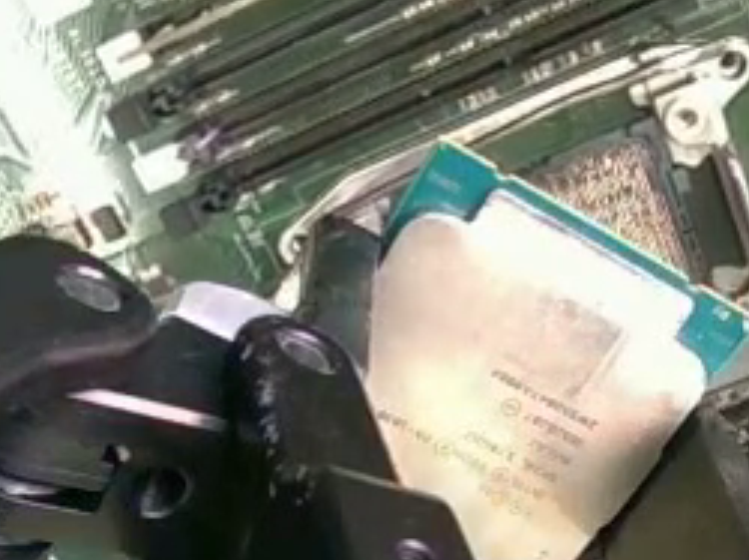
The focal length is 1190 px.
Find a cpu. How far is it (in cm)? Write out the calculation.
Position in the image: (513, 408)
Endpoints: (381, 250), (644, 478)
Size in pixels = sqrt((644 - 381)**2 + (478 - 250)**2) = 348 px
Real size ~ 4.4 cm
Depth = focal length * real size / size in pixels = 1190 * 4.4 / 348 = 15.0 cm
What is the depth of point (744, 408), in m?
0.27
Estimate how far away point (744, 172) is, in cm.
24.7
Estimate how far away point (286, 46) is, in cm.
23.2
